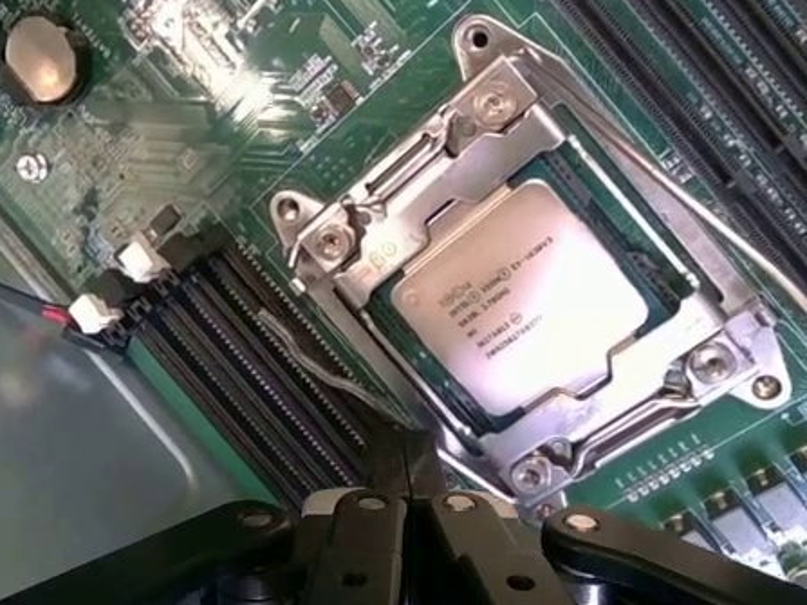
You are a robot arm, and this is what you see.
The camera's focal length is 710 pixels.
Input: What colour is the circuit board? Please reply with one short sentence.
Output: The circuit board is green.
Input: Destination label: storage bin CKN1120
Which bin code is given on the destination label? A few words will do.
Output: Bin CKN1120
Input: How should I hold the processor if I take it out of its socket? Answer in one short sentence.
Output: Hold it by its edges and avoid touching the contacts underneath.
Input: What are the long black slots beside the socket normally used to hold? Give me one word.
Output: Memory
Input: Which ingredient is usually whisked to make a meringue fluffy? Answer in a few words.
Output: Egg whites
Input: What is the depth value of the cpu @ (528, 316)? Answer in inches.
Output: 6.0 inches.
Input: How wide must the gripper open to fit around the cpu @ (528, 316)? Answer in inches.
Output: 1.7 inches.
